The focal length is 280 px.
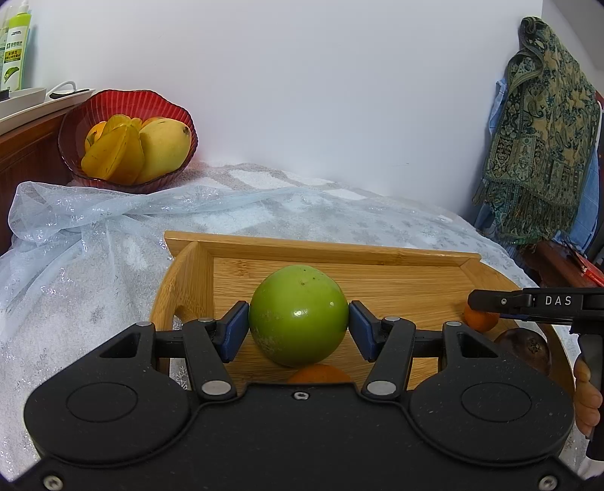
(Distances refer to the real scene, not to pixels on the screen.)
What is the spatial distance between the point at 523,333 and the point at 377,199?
40.0 centimetres

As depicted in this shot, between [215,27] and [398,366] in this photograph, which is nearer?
[398,366]

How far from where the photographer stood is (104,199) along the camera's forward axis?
0.232 meters

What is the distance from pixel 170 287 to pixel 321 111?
0.468 m

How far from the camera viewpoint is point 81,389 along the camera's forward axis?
0.046m

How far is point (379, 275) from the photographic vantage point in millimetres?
264

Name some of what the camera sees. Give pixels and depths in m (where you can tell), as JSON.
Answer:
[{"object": "small orange", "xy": [319, 372]}, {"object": "patterned shawl", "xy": [544, 132]}, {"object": "round green fruit", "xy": [298, 310], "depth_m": 0.126}, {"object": "dark brown fruit", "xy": [529, 348], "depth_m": 0.153}, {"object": "red bowl", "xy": [113, 94], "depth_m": 0.337}, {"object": "wooden tray", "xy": [340, 251], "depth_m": 0.259}]

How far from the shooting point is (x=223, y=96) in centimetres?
45.9

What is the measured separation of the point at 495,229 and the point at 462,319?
0.448 m

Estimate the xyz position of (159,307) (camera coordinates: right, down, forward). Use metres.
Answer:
(-0.076, 0.038, 0.135)

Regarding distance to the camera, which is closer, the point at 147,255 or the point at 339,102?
the point at 147,255

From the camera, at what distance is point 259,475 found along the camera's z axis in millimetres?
35

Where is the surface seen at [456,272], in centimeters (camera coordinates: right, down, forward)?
(19.1, 4.3, 30.7)

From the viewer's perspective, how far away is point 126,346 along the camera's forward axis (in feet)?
0.258

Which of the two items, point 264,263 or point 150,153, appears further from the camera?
point 150,153

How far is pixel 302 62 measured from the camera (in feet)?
1.477

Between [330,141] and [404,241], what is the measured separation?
0.926 ft

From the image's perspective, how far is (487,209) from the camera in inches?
23.87
